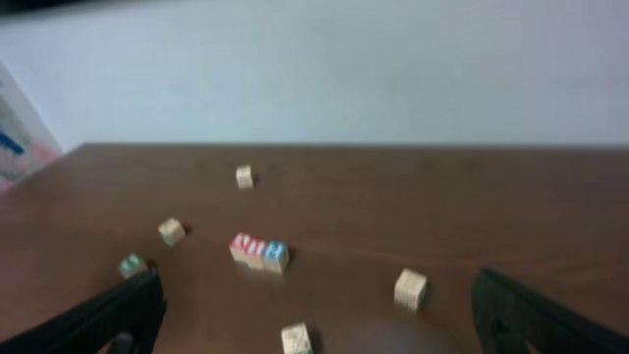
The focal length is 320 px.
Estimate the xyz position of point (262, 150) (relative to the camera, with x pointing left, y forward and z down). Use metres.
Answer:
(0.123, 0.809, -0.062)

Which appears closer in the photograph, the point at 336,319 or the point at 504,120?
the point at 336,319

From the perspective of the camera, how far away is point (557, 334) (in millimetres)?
62

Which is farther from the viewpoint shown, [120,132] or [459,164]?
[120,132]

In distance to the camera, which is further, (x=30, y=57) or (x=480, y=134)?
(x=30, y=57)

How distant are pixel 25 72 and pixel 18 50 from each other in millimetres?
68

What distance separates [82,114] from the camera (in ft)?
3.382

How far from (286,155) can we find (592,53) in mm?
622

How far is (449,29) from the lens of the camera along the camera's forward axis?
606mm

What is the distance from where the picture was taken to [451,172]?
0.623m

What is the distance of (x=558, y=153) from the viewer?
0.624 meters

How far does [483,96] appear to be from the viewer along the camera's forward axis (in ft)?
2.141

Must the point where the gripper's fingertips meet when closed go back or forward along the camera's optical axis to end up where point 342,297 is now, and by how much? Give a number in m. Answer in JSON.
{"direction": "forward", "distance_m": 0.338}

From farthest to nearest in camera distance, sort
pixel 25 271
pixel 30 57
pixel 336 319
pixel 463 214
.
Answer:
pixel 30 57 > pixel 25 271 > pixel 463 214 > pixel 336 319

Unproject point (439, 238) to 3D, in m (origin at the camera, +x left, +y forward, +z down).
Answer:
(-0.198, 0.492, 0.097)

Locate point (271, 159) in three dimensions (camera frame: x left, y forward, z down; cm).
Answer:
(9.5, 76.5, -3.7)

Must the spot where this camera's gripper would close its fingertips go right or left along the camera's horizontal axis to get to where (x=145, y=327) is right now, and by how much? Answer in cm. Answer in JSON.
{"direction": "left", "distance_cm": 4.6}

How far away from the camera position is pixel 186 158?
835 millimetres

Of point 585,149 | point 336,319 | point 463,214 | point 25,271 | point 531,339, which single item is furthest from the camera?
point 585,149

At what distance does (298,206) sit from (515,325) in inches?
21.22

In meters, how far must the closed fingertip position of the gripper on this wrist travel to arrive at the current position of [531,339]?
0.054

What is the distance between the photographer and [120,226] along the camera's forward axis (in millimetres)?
635

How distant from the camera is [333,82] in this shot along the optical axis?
0.729 metres

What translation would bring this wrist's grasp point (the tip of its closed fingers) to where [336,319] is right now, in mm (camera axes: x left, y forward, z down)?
(-32, 314, 150)

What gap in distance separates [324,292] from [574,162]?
53.3cm

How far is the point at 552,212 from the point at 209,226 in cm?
58.1

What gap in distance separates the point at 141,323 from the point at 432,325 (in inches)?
15.02
